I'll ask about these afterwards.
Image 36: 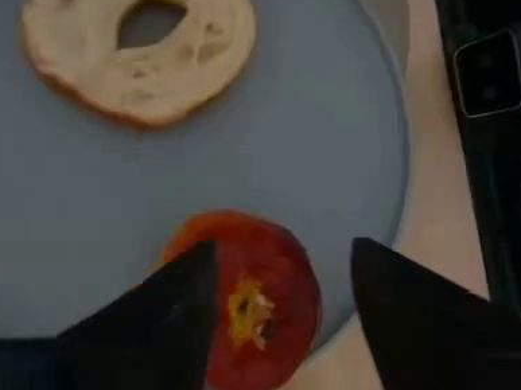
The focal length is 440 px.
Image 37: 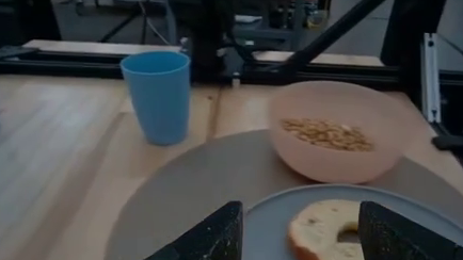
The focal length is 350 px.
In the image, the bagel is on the right.
